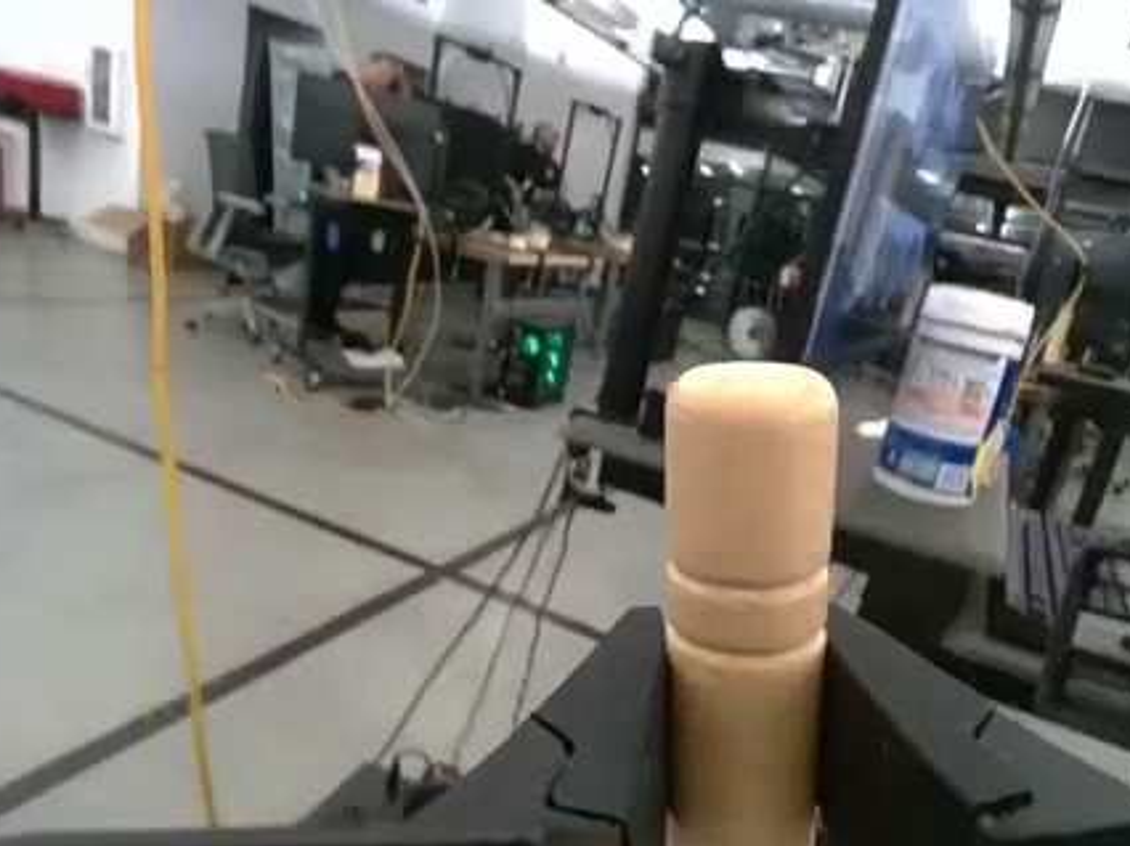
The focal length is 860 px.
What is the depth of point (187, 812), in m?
1.539
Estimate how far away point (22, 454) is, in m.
2.766
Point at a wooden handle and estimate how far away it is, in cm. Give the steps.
Position in the image: (752, 409)
Edge pixels: (669, 659), (820, 659)
Size in the image = 820 - 669 = 151 px
Actual size ~ 1.6 cm
Depth = focal length * actual size / size in the image = 860 * 1.6 / 151 = 9.1 cm
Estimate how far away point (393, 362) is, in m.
4.228
